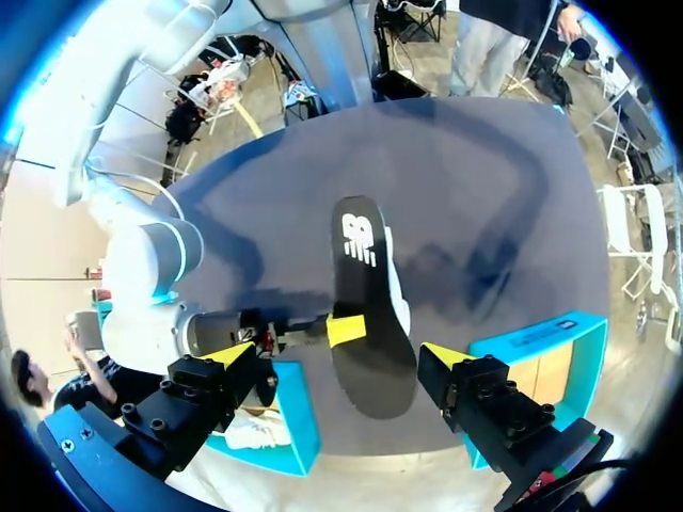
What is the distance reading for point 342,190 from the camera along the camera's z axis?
1.683ft

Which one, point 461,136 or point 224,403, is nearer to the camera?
point 224,403

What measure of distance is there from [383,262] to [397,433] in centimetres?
52.0

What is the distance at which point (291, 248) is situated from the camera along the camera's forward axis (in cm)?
53.8

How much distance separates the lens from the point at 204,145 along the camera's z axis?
5.440ft

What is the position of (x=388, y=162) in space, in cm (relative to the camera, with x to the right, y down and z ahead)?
(11.7, -23.4, 48.9)

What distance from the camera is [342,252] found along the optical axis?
0.23m

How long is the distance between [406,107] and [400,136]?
103 millimetres

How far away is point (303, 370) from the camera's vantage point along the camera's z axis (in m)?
0.52

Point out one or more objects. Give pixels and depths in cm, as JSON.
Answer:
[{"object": "insole", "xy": [367, 309], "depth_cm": 22.1}]

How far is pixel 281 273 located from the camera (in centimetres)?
54.3

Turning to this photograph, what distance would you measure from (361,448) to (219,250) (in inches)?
27.91

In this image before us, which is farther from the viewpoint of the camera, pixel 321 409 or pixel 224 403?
pixel 321 409

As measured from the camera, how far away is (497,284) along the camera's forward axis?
0.42 meters

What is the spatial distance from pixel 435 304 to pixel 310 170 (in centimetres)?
43.8

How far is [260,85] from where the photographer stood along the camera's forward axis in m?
1.54

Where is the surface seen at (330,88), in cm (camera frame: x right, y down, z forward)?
(-3.8, -70.0, 71.3)

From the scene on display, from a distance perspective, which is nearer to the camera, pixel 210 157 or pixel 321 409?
pixel 321 409
